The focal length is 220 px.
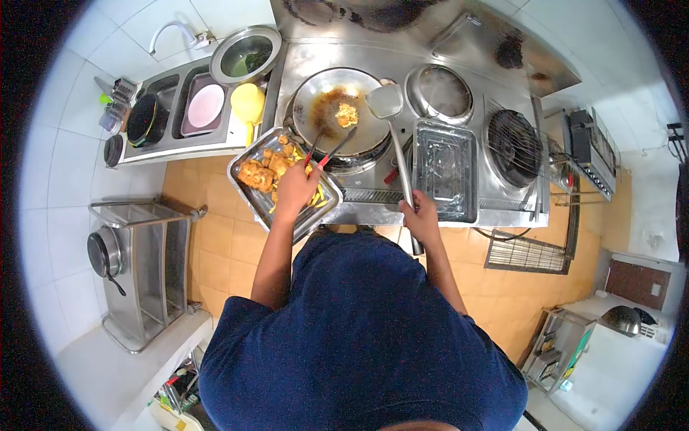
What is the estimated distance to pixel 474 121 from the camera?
0.788 m

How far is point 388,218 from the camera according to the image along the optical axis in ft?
2.439

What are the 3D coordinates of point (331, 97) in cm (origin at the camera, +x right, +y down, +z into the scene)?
(-8.8, -40.7, 68.8)

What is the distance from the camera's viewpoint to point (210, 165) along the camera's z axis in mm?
1258

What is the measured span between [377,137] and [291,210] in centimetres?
42.9

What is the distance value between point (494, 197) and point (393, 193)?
0.494 metres

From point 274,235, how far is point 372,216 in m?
0.364

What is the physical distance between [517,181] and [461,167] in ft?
1.307

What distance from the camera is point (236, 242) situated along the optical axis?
4.601ft

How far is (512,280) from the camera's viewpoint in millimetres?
1689

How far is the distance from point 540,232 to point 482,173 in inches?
60.23

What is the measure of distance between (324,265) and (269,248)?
125 millimetres

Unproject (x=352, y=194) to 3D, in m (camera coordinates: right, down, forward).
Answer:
(-0.017, -0.071, 0.769)

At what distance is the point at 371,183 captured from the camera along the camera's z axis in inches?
30.20

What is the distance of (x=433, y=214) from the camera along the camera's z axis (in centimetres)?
46.8

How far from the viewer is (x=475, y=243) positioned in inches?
63.44

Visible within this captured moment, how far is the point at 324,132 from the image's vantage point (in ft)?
2.321

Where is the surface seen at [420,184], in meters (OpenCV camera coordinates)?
(0.201, -0.097, 0.677)
